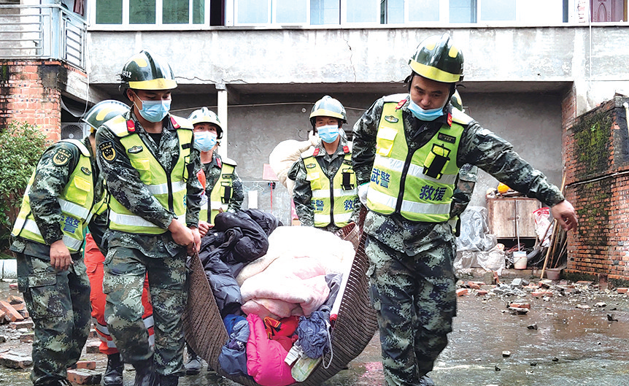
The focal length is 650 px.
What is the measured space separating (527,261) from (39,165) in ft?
41.4

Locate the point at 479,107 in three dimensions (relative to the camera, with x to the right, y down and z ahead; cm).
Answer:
(413, -213, 1629)

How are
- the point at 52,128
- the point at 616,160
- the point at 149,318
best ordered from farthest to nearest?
1. the point at 52,128
2. the point at 616,160
3. the point at 149,318

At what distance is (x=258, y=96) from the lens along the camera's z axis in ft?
54.9

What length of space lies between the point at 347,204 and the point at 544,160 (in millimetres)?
11079

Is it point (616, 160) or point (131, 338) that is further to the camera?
point (616, 160)

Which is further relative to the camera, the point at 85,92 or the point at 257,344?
the point at 85,92

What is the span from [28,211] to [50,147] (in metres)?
0.41

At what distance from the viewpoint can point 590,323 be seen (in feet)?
24.1

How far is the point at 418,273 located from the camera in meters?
3.64

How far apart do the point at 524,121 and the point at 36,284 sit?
1433 centimetres

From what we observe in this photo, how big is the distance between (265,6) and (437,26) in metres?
4.15

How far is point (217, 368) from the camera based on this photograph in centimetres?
372

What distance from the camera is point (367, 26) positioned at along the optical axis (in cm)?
1548

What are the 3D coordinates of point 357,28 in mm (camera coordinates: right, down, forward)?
(1011, -3860, 15483)

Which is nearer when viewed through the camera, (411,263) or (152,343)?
(411,263)

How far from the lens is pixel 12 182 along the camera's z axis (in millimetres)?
12774

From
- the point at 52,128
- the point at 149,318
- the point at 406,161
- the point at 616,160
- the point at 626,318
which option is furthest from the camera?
the point at 52,128

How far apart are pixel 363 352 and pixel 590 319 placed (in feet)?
11.7

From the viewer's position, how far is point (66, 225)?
390cm

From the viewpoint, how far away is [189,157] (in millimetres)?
4031

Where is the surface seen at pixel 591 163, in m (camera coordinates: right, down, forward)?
(5.67, -0.61, 13.20)

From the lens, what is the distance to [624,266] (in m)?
10.9
